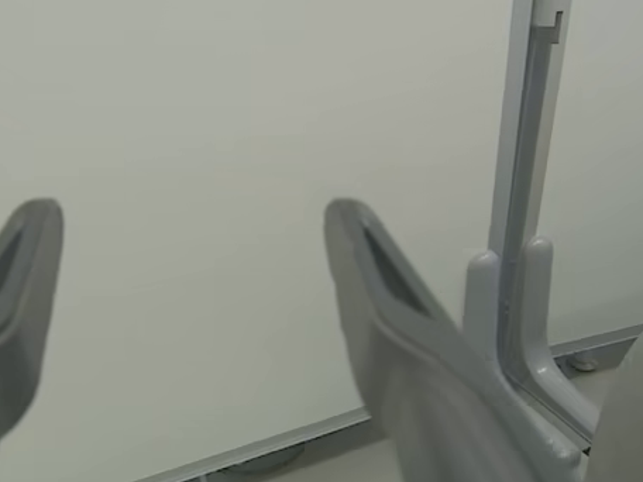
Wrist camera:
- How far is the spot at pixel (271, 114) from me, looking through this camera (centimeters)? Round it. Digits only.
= 62
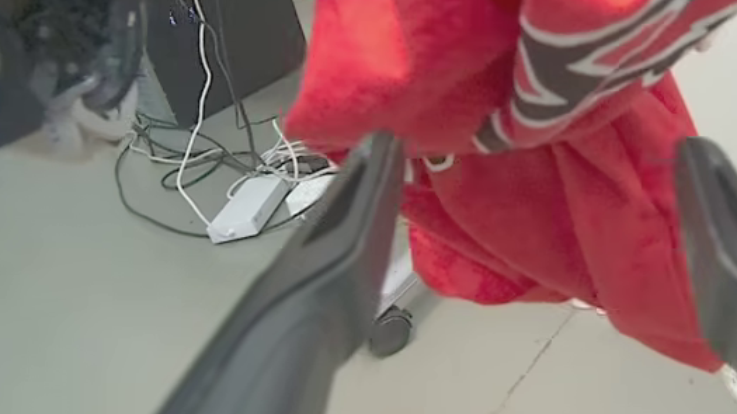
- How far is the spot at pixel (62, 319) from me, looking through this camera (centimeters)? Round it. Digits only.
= 133
